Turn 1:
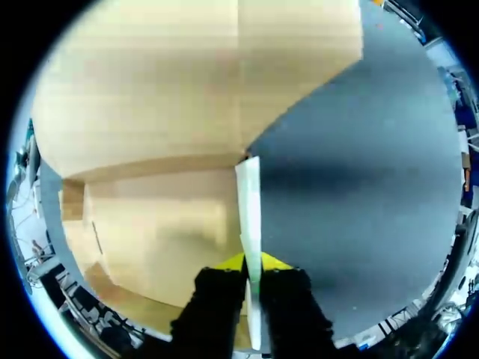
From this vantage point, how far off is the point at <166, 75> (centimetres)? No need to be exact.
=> 9 centimeters.
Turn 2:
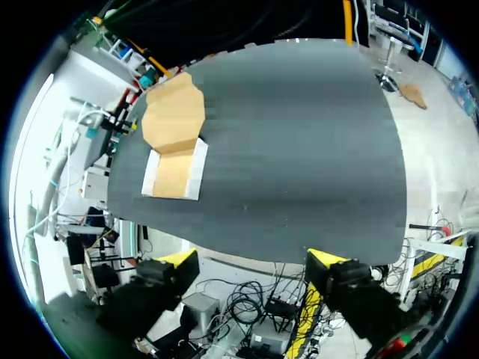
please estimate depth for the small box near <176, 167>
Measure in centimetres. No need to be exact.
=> 40 centimeters.
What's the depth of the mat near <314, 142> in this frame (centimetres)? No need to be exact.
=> 29 centimeters.
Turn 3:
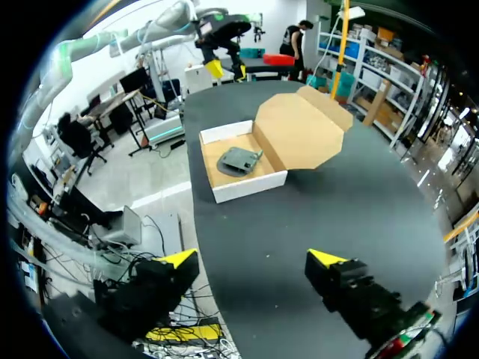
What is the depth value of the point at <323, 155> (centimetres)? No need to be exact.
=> 25 centimeters.
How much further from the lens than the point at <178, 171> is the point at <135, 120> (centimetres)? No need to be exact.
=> 75 centimeters.
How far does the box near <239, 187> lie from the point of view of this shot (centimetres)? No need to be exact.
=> 28 centimeters.
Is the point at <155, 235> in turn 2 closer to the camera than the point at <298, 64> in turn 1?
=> No.
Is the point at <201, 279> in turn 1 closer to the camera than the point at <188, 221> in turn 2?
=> Yes.
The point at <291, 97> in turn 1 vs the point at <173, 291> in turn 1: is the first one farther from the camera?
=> No.
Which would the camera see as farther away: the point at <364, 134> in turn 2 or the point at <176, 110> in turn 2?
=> The point at <176, 110> in turn 2.
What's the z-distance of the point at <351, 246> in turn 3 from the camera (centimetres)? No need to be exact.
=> 24 centimeters.
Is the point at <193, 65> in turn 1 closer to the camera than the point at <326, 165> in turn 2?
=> Yes.
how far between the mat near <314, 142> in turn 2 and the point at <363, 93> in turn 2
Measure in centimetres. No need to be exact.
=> 22 centimeters.
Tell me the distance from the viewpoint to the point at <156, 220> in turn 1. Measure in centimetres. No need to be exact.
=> 11 centimeters.
